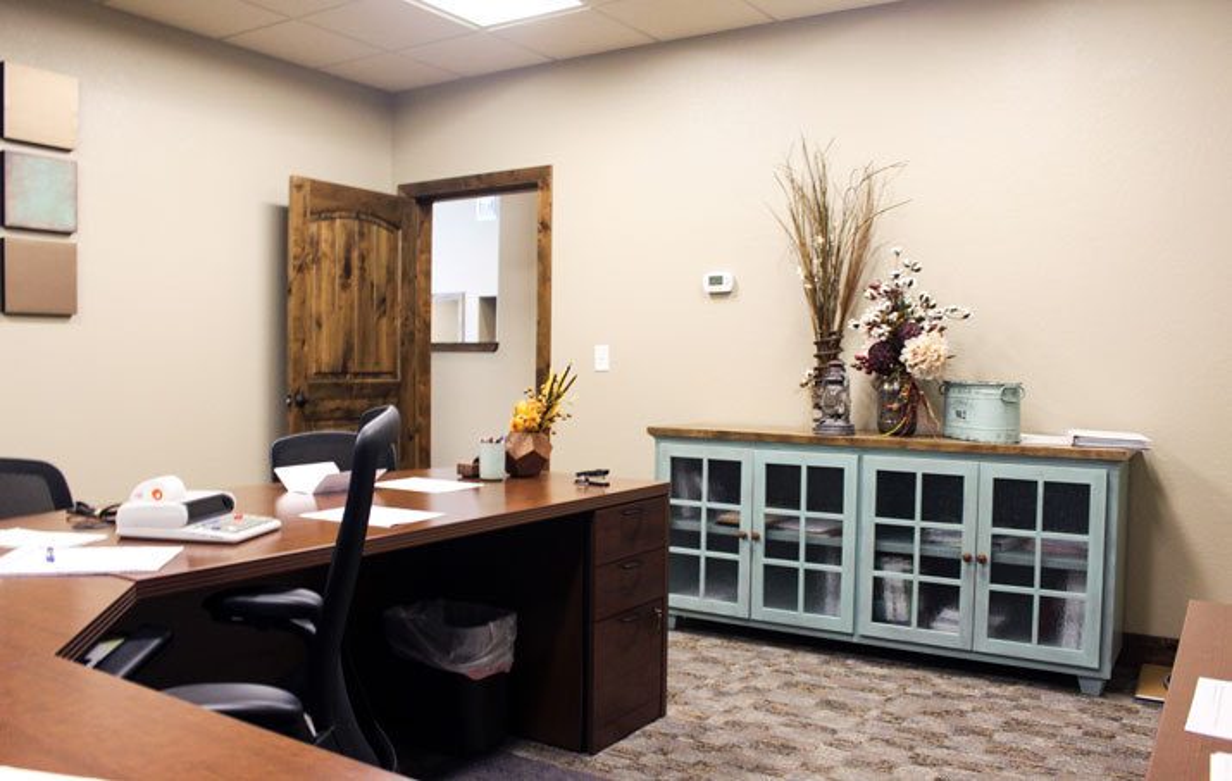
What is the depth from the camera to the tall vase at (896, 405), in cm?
349.2
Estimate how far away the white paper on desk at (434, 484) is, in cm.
266.8
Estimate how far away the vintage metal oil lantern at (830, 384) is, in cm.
376.2
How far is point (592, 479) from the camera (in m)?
2.828
